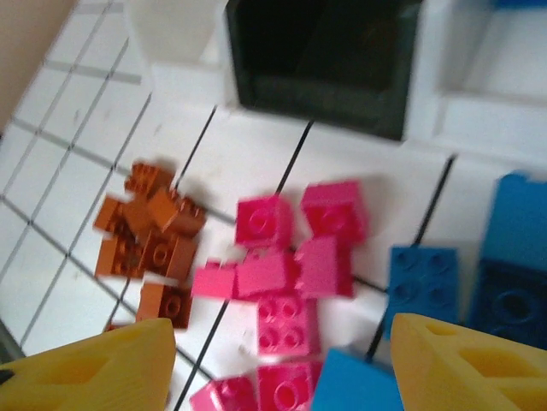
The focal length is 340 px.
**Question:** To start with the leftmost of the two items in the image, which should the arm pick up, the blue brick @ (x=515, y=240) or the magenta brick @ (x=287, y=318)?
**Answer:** The magenta brick

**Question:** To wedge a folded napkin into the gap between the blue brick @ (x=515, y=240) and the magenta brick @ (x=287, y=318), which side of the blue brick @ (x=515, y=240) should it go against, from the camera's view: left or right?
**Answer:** Left

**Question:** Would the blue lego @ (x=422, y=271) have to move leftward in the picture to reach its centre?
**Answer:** Yes

